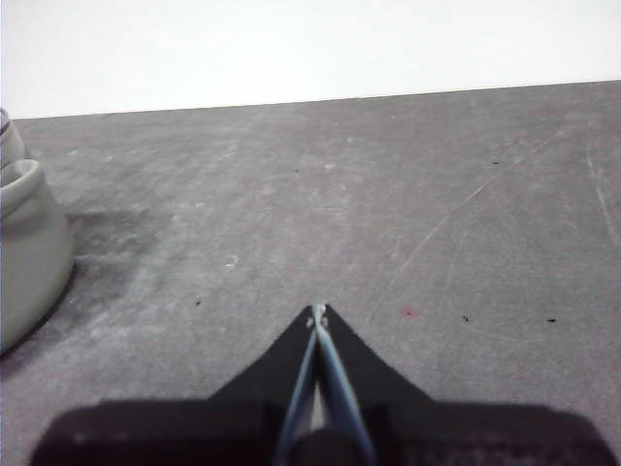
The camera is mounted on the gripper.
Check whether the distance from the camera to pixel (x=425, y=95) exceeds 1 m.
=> no
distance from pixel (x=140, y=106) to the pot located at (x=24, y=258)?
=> The real-world distance between pixel (x=140, y=106) and the pot located at (x=24, y=258) is approximately 0.61 m.
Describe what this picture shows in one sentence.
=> A robot gripper points out over a scuffed dark grey surface, with a pale rounded container partly visible at the left edge and a plain white background behind.
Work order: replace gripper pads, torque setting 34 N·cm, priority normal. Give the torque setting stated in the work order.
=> 34 N·cm
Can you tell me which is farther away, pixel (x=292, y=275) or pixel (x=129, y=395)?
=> Of pixel (x=292, y=275) and pixel (x=129, y=395), the more remote from the camera is pixel (x=292, y=275).
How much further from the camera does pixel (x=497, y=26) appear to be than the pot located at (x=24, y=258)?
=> The depth gap between the pot located at (x=24, y=258) and the farther pixel (x=497, y=26) is 0.36 m.
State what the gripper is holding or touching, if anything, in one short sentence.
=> The gripper isn't holding anything.
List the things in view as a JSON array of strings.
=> ["robot gripper", "dark grey surface", "pale rounded container", "white background"]
